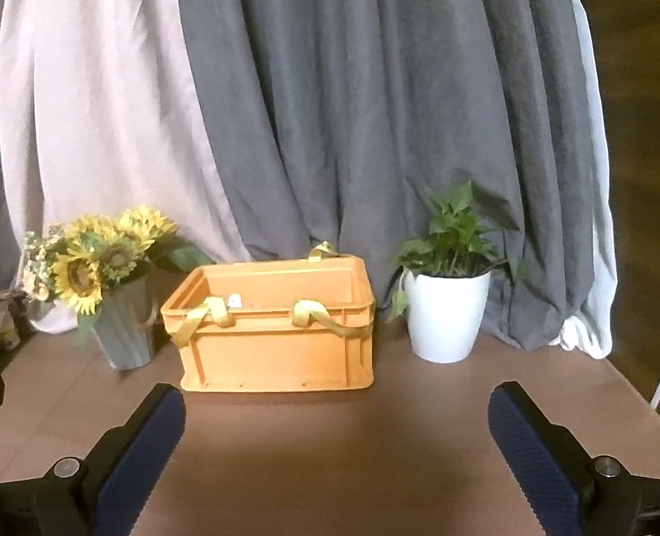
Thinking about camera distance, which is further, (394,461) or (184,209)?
(184,209)

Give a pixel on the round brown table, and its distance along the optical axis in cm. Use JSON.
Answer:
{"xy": [330, 500], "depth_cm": 35.9}

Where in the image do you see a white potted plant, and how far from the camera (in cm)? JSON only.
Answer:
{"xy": [449, 288], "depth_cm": 52.7}

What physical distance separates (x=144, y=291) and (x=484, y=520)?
0.582 meters

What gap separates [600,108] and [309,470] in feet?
2.263

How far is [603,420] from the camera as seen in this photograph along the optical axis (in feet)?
1.342

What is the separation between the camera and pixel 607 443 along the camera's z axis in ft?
1.209

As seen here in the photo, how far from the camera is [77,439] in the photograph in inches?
16.81

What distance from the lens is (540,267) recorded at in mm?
559

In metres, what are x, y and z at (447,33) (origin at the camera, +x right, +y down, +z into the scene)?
(0.181, -0.367, 0.502)

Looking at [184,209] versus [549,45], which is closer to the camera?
[549,45]

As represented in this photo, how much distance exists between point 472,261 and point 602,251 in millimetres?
241

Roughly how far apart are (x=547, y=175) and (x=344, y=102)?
35.9 centimetres

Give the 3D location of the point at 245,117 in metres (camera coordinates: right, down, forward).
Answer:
(-0.139, -0.246, 0.588)

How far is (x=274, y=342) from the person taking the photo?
1.681 feet

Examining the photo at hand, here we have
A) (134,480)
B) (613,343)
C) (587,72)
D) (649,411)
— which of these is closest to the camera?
(134,480)

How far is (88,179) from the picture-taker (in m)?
0.608

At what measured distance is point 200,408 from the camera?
1.670 feet

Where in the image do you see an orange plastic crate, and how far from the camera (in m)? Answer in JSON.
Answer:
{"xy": [277, 338], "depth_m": 0.509}

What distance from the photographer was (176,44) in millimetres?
599
